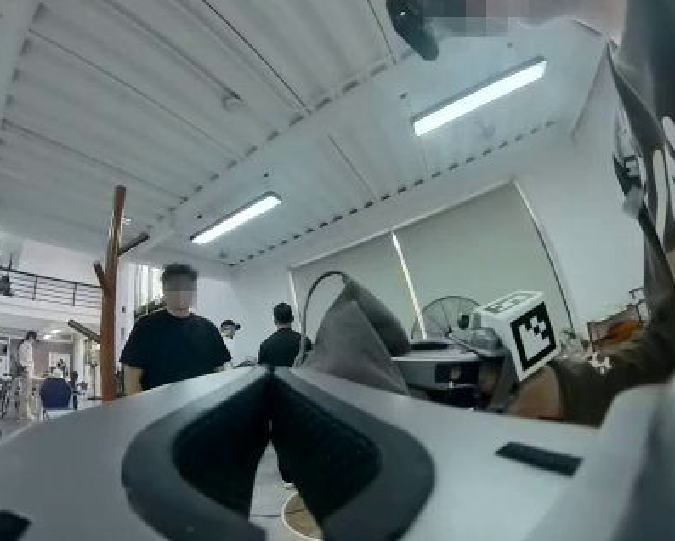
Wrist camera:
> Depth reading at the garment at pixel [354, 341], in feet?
0.7
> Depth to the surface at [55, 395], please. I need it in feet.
5.7
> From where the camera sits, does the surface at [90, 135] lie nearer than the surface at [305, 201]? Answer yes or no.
Yes.
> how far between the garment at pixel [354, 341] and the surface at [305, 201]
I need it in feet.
9.9
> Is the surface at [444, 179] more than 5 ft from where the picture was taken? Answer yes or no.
Yes.
